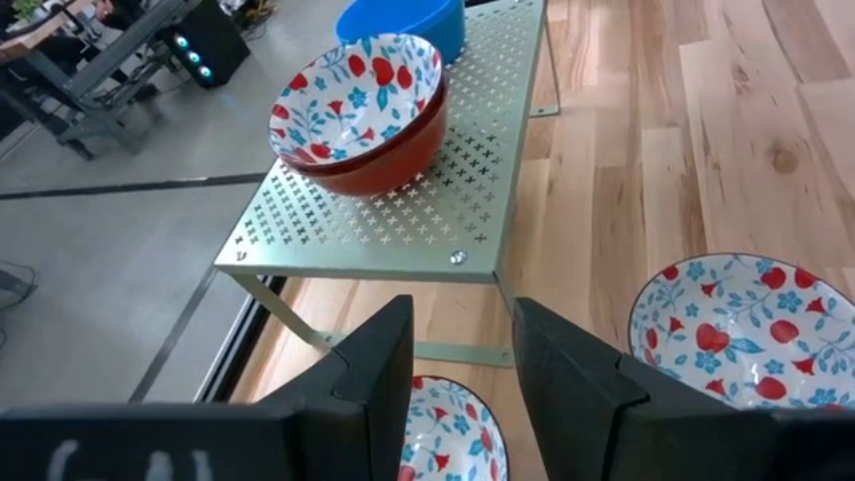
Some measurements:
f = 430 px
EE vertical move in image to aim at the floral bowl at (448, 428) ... Down.
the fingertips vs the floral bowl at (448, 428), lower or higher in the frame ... Higher.
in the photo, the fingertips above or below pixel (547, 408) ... Above.
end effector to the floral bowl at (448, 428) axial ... 14.2 cm.
